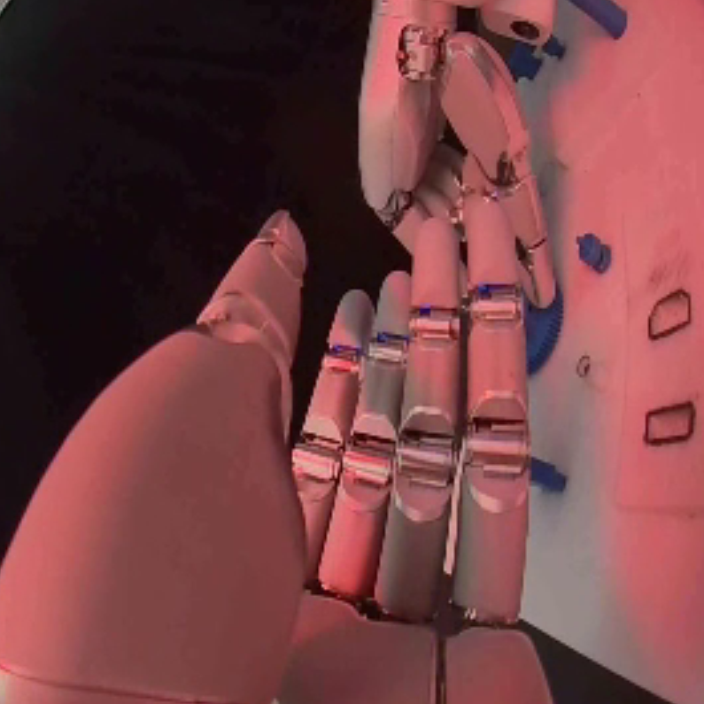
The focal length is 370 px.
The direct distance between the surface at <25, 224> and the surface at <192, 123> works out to 0.466 m.
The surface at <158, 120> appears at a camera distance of 0.684 m.
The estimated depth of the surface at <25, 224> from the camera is 0.603 m.
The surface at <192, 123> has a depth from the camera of 0.692 m.
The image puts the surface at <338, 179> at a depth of 0.705 m.
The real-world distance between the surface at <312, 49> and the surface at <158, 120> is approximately 0.398 m.
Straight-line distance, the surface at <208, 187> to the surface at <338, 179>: 0.264 m.
